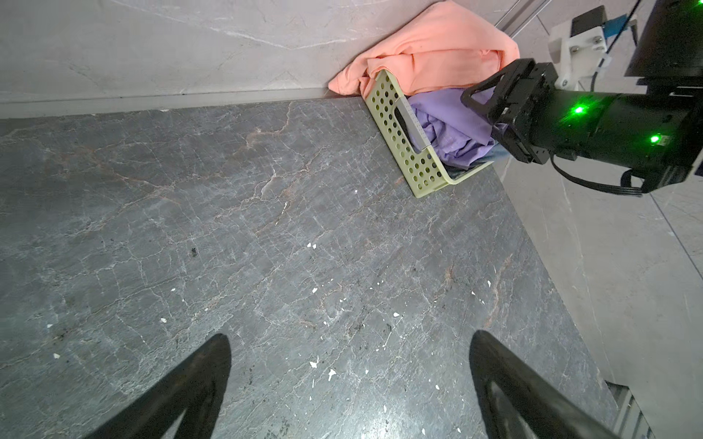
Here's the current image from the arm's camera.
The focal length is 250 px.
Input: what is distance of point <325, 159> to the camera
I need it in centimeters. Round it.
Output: 38 centimeters
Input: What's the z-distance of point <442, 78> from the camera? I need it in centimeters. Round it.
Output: 38 centimeters
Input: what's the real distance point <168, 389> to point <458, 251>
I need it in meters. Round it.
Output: 0.44 meters
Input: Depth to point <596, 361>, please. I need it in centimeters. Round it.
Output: 55 centimeters
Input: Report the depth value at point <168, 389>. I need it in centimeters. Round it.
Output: 7 centimeters
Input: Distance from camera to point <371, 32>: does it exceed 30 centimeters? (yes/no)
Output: Yes
